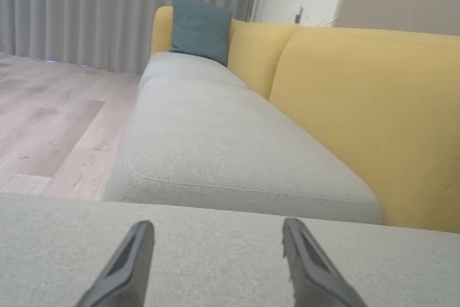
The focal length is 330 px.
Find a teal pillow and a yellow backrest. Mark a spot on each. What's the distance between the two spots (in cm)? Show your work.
Teal pillow: at (202, 19), depth ≈ 248.2 cm
Yellow backrest: at (454, 116), depth ≈ 59.3 cm
Gap in the image plane ≈ 135.3 cm
Depth gap = 248.2 − 59.3 = 188.9 cm
Distance = √(gap in the image plane² + depth gap²) = √(135.3² + 188.9²) = 232.4 cm
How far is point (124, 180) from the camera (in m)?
0.593
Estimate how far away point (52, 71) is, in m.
2.821
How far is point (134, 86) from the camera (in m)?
2.891
